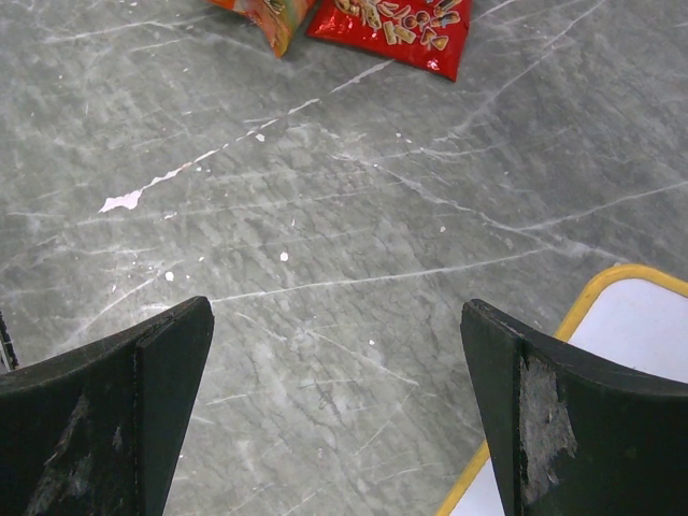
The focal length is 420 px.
Calculate the distance from the spot at (473, 468) to the spot at (434, 226). Give it in mm. 180 millimetres
does the camera sit more than 700 millimetres from the spot at (344, 456)
Reply YES or NO. NO
How far apart, point to point, are the spot at (294, 377) and the spot at (51, 269) (mm)? 225 millimetres
Estimate the camera's range to the spot at (51, 269). Give it in mm. 349 millimetres
camera to the spot at (434, 226) longer than camera to the spot at (473, 468)? Reply YES or NO. YES
What depth would a depth sensor at the camera report for the spot at (170, 401) (mm)? 113 millimetres
which is nearer, the spot at (252, 118) or the spot at (294, 377) The spot at (294, 377)
